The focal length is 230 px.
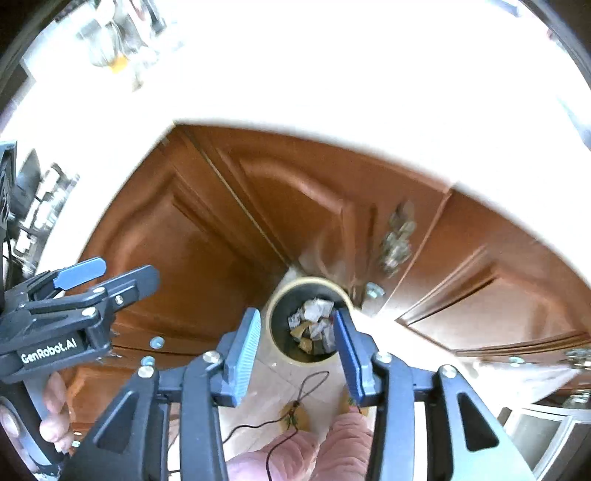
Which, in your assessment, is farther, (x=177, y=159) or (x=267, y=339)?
(x=267, y=339)

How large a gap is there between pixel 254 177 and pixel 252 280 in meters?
0.416

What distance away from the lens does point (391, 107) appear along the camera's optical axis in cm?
9.5

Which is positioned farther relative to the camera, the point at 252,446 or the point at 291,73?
the point at 252,446

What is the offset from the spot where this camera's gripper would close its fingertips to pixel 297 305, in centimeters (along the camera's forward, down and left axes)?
(58.2, 12.6, -0.3)

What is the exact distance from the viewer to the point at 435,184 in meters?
0.116

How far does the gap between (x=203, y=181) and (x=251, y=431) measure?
2.731 ft

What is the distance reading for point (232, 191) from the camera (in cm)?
42.8

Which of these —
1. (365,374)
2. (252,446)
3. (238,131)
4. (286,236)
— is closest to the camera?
(365,374)

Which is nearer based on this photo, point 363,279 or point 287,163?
point 287,163

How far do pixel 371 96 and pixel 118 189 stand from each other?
0.299 metres

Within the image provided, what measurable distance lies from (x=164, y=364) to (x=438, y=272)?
1.993 ft

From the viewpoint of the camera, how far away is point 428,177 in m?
0.115

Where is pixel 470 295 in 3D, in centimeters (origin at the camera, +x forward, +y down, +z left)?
(22.7, 5.4, -22.7)

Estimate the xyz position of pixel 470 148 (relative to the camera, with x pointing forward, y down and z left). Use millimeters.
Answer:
(79, -53, -87)

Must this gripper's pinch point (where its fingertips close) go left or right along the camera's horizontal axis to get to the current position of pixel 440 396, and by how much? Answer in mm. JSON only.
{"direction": "right", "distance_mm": 49}

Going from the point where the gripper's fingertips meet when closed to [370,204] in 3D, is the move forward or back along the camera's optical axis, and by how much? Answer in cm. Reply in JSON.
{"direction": "forward", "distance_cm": 5.9}

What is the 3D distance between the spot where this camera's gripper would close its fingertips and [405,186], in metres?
0.111

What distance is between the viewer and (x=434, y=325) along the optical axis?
1.435 feet

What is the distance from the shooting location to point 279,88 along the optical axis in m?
0.130

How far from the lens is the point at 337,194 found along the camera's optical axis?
0.212 metres

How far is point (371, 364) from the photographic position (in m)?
0.075

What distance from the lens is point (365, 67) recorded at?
0.121 m

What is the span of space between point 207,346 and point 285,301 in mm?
282

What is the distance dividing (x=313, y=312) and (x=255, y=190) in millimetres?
448

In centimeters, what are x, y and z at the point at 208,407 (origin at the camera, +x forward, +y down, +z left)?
(5.3, 4.6, 2.6)

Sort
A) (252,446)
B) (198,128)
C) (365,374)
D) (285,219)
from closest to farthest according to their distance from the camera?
(365,374)
(198,128)
(285,219)
(252,446)
